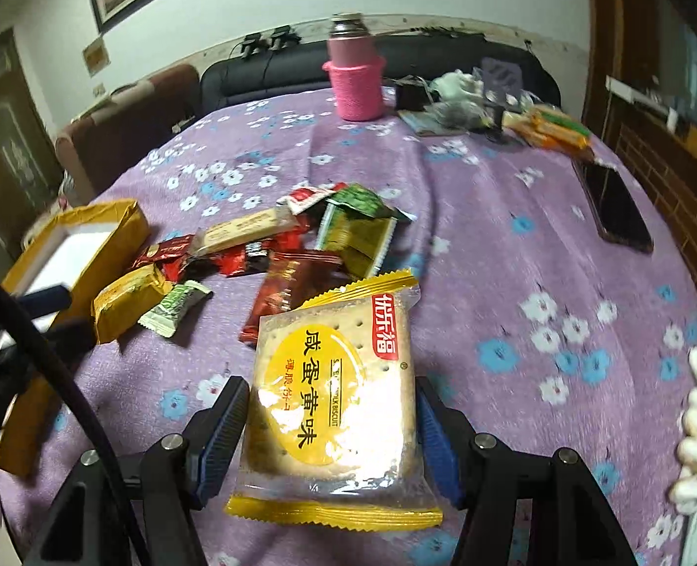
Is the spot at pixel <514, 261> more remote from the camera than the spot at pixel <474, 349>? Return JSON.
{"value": true}
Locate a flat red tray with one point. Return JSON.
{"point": null}
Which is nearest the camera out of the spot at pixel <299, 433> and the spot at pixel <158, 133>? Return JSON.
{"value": "spot at pixel <299, 433>"}
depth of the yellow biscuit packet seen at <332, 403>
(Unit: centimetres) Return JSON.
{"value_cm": 9.6}
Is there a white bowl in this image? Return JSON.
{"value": false}
